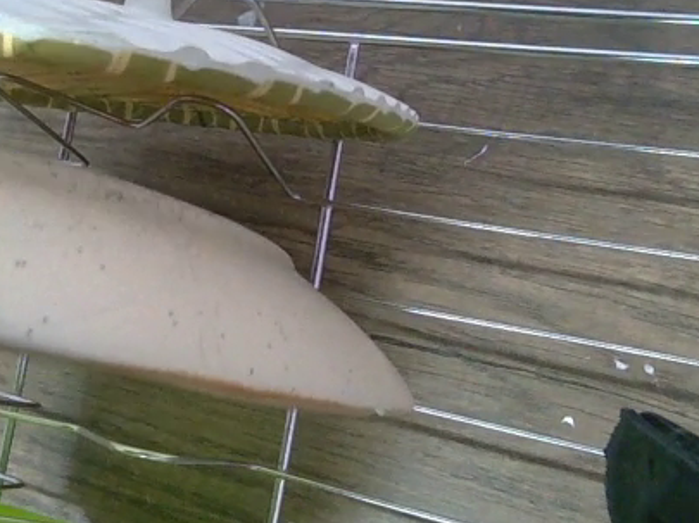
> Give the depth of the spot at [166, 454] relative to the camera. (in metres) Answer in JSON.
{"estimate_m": 0.260}
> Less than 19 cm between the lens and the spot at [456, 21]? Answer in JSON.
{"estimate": false}
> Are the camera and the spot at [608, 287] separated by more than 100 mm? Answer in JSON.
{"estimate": true}
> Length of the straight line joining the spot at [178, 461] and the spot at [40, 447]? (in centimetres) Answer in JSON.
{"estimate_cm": 6.4}
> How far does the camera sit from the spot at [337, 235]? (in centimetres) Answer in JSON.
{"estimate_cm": 25.3}
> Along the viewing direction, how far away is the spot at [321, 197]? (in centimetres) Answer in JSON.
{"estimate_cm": 25.4}
